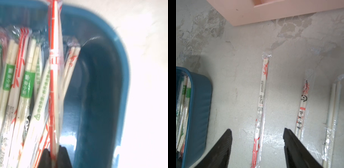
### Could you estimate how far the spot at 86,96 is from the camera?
~15.9cm.

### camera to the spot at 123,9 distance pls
~16.4cm.

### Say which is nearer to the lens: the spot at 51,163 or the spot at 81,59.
The spot at 51,163.

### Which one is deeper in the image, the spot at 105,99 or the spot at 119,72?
The spot at 105,99.

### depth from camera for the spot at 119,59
~9.9cm.

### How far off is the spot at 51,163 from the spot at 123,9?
~16.8cm.

